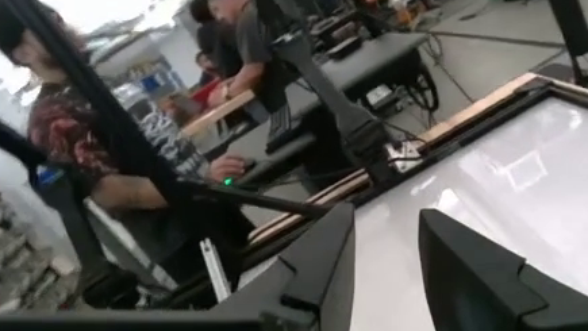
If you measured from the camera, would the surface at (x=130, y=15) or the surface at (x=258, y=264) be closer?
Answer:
the surface at (x=258, y=264)
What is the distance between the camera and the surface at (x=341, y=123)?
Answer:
~86.9 cm
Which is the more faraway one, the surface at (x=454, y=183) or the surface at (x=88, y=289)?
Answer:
the surface at (x=88, y=289)
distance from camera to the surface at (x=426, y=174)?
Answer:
~86.2 cm
